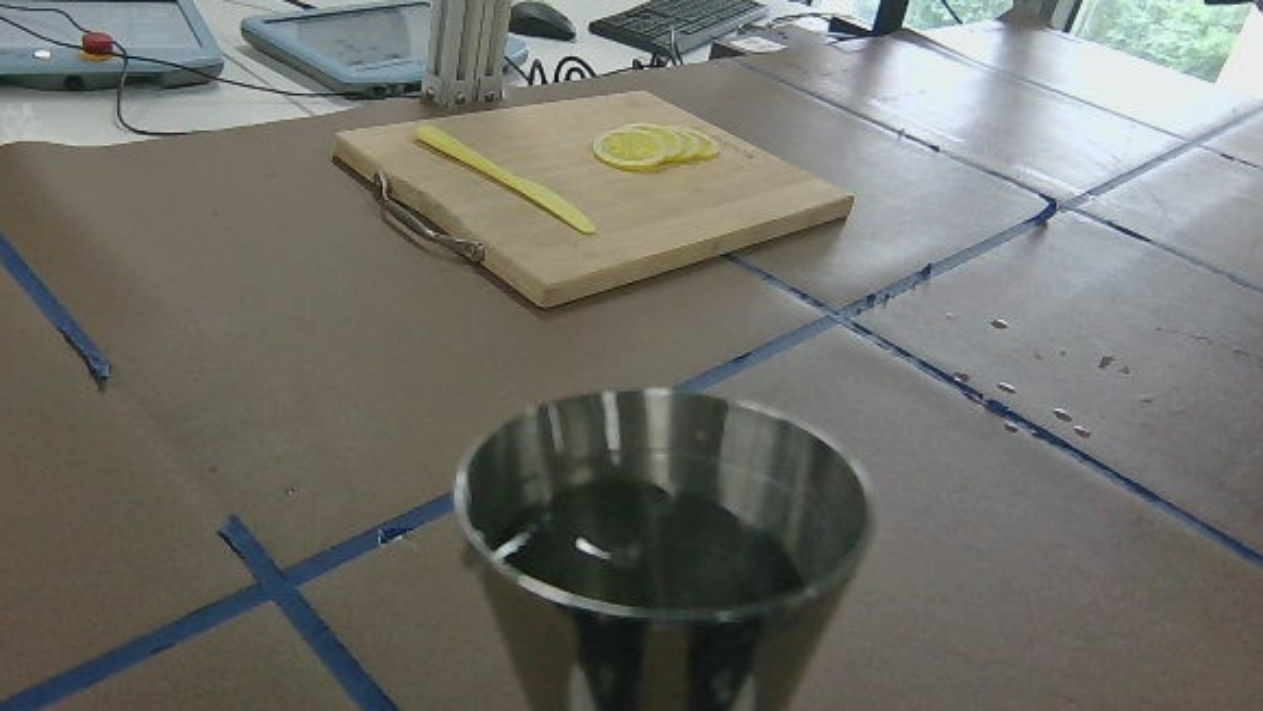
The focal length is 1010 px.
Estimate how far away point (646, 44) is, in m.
1.476
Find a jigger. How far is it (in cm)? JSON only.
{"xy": [690, 638], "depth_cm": 17.4}
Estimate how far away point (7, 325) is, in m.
0.496
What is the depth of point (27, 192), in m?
0.603
